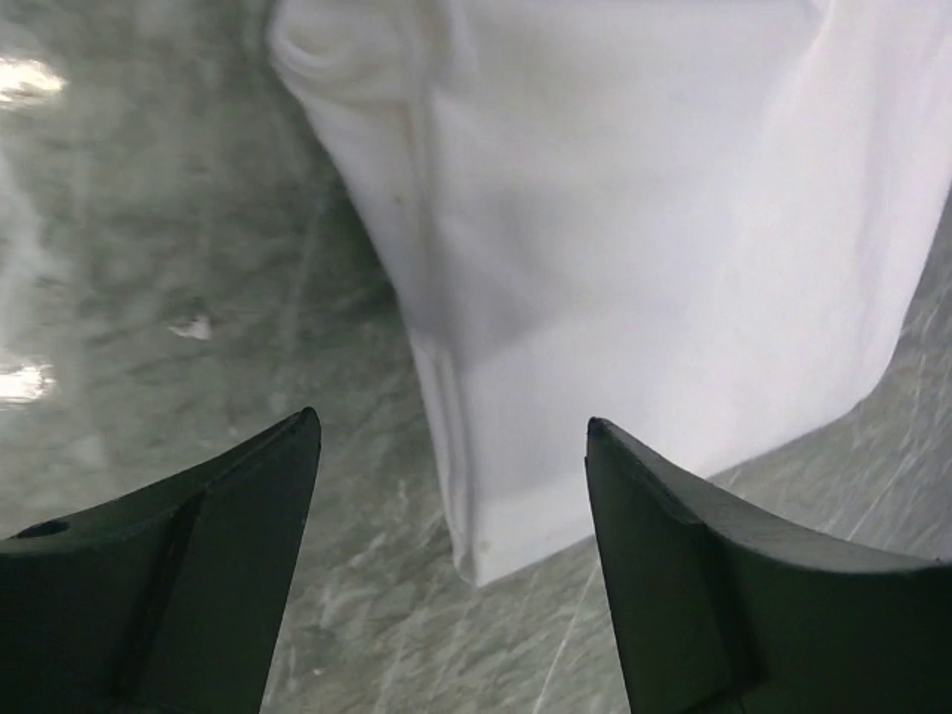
Determine the left-right offset of the white cloth at (649,214) from the fingertips. Answer in a sentence.
=> The TCP must translate sideways to align with the white cloth at (649,214), by 6.3cm to the right.
How far forward of the tool tip is the white cloth at (649,214), along the tool axis? Answer in a sentence.
=> The forward distance from the fingertips along the gripper's axis to the white cloth at (649,214) is 7.8cm.
